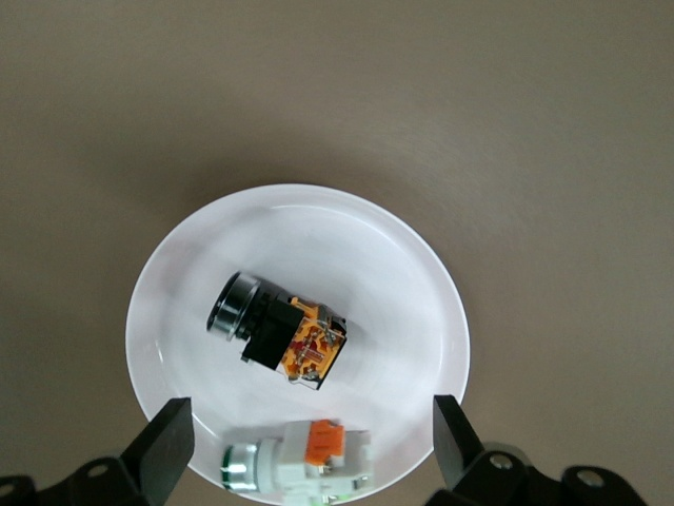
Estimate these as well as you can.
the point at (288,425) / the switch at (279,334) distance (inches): 3
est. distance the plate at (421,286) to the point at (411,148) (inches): 3
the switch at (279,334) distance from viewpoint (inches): 8
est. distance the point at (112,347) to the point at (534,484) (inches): 9
